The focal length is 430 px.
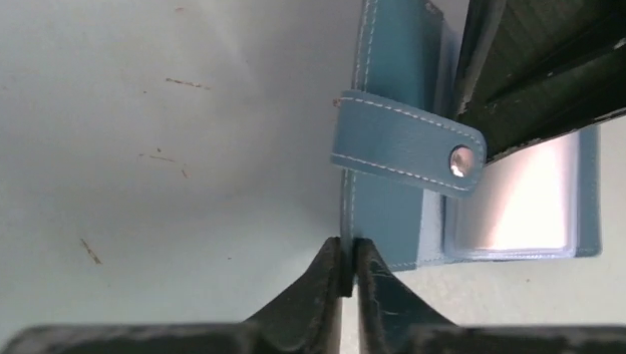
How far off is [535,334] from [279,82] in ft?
0.500

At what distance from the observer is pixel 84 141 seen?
0.154 m

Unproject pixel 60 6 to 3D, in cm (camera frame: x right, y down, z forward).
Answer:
(-8.3, -5.7, 15.4)

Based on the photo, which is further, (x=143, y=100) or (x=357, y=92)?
(x=143, y=100)

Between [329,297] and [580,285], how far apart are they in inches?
7.10

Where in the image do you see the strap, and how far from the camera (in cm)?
(398, 138), 12.3 cm

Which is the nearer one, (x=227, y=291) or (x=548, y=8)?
(x=548, y=8)

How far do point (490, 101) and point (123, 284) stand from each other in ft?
0.464

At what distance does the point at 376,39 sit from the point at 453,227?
89mm

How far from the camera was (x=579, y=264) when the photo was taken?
209 mm

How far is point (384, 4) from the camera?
0.448 ft

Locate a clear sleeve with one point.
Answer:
(520, 196)

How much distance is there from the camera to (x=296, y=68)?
0.174m

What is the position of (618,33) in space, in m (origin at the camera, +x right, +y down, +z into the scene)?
(0.088, -0.042, 0.117)

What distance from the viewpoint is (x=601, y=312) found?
0.212 m

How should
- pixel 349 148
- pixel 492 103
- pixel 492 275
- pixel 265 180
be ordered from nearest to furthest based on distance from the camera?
pixel 349 148
pixel 492 103
pixel 265 180
pixel 492 275

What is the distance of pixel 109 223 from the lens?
6.06 inches

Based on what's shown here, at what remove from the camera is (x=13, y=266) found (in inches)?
5.75

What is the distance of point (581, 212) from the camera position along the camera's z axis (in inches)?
6.99
